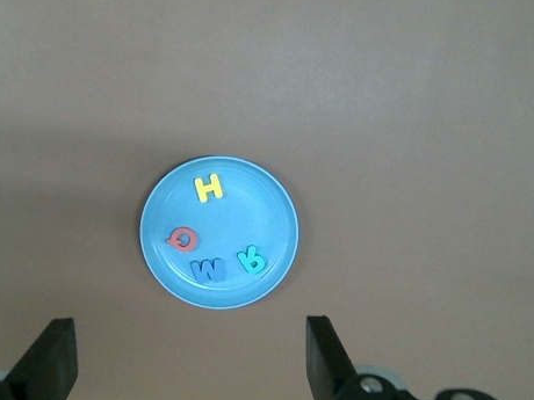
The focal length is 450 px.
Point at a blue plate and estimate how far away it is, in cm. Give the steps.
Location: (219, 220)
Edges: (141, 232), (297, 232)
Size in the image = 297 − 141 = 156 px
Real size ≈ 19.6 cm
Depth = focal length × real size / size in the image = 450 × 19.6 / 156 = 56.5 cm
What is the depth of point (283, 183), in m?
0.572
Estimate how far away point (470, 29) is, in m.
0.542
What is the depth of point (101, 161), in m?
0.573
